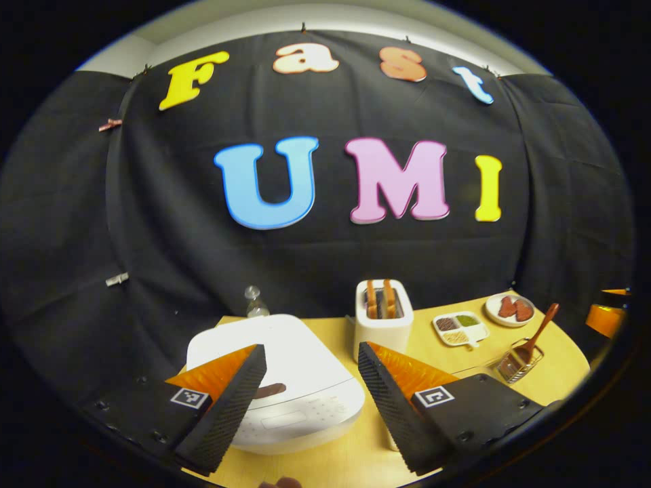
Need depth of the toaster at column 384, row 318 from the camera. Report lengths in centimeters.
41.6 cm
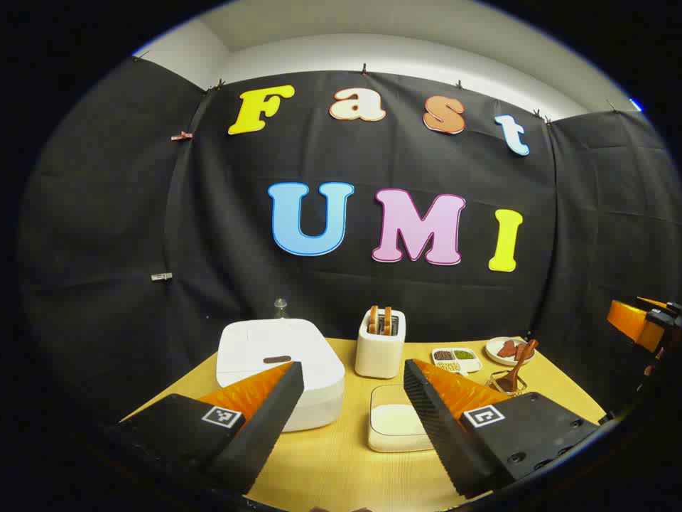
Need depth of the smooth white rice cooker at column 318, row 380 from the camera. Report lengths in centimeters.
31.0 cm
